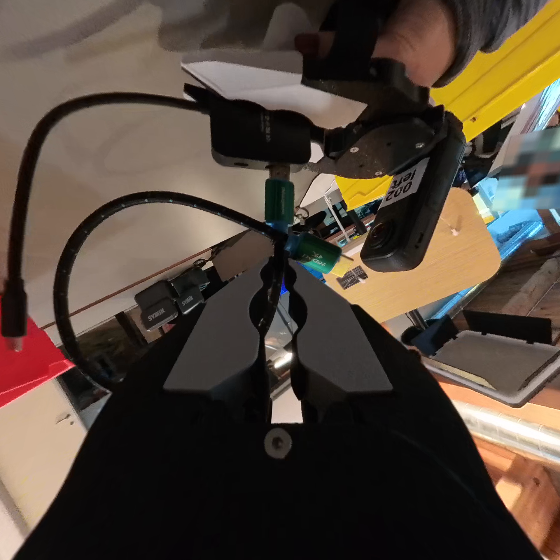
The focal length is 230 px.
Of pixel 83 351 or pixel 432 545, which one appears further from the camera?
pixel 83 351

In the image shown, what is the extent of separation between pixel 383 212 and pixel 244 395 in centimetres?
16.6

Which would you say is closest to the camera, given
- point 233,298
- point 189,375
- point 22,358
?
point 189,375

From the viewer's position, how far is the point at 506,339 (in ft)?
2.285

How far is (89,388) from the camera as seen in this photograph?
3.235 metres

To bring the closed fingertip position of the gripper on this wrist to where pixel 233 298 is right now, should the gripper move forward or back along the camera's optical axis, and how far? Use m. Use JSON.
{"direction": "back", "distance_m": 0.054}

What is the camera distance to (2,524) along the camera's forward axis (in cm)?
268.5

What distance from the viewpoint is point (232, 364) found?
7.1 cm

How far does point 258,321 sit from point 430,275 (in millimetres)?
567

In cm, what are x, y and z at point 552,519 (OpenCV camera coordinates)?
(203.7, 178.8, 175.8)

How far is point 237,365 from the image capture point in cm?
7.1

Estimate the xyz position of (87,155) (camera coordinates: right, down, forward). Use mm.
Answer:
(-134, -87, 163)

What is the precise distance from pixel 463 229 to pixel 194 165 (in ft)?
1.743

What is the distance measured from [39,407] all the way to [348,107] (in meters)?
4.591

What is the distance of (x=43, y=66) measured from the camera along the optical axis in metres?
0.111

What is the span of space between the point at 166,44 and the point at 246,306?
0.503ft

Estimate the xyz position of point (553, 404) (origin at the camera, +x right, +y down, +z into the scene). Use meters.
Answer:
(2.284, 1.035, 1.960)

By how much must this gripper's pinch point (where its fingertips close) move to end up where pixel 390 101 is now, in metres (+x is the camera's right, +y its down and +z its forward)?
(0.061, -0.085, -0.024)

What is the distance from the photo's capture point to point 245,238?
0.632 meters

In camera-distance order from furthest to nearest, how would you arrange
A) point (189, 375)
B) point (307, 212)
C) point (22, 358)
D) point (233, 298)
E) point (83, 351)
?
point (83, 351) → point (307, 212) → point (22, 358) → point (233, 298) → point (189, 375)

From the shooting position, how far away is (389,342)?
0.078m

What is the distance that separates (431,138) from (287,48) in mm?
102

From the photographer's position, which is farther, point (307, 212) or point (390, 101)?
point (307, 212)

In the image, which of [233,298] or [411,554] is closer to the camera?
[411,554]

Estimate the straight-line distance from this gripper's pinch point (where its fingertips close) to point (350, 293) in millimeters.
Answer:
501

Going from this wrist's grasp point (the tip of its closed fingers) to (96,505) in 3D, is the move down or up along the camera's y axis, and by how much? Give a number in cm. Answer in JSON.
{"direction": "down", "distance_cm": 5.4}

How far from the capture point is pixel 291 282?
12.4cm
